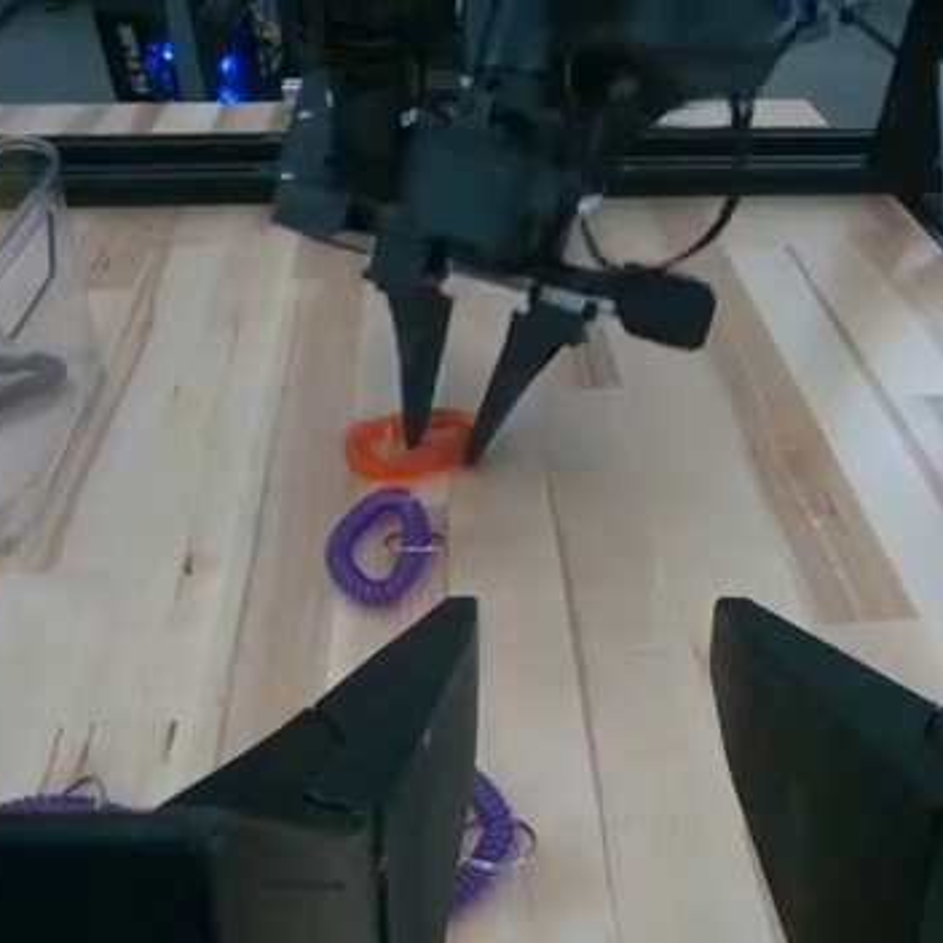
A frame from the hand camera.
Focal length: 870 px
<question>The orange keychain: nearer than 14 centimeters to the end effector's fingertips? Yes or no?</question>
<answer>No</answer>
